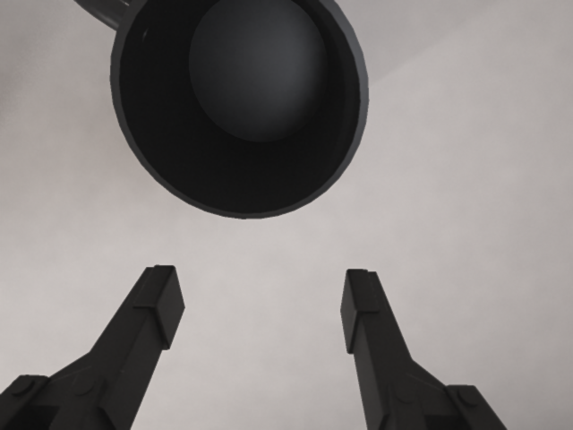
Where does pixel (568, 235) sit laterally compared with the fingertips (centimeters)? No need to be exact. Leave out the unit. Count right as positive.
25
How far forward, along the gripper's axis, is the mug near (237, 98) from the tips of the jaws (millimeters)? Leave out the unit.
123
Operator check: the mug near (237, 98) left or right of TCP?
left
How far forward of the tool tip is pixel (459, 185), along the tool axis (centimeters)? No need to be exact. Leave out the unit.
13
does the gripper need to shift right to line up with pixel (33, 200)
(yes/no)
No
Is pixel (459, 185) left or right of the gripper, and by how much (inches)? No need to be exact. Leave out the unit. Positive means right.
6
